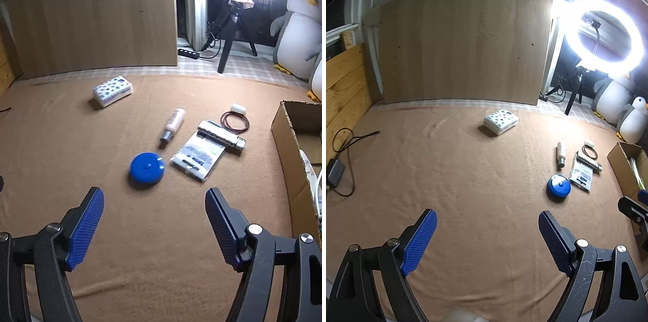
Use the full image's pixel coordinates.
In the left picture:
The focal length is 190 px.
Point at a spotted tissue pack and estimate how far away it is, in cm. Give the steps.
Pixel: (113, 90)
Endpoints: (95, 99), (129, 82)
Size in pixels = √((129 - 95)² + (99 - 82)²) = 38 px
Real size ≈ 8.0 cm
Depth = focal length × real size / size in pixels = 190 × 8.0 / 38 = 40.0 cm
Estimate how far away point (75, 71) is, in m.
0.530
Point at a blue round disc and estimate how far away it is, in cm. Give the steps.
Pixel: (147, 168)
Endpoints: (129, 168), (164, 169)
Size in pixels = √((164 - 129)² + (169 - 168)²) = 35 px
Real size ≈ 5.1 cm
Depth = focal length × real size / size in pixels = 190 × 5.1 / 35 = 27.7 cm
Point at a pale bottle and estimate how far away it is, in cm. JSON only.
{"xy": [173, 122], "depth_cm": 31.5}
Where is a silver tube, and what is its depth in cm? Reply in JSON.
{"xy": [221, 133], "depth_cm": 29.2}
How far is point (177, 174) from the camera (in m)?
0.274
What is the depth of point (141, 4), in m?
0.376
